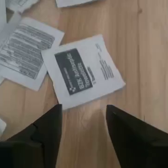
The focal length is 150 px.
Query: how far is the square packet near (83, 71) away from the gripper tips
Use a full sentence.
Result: From the fingertips, the distance to the square packet near (83, 71) comes to 1.2 in.
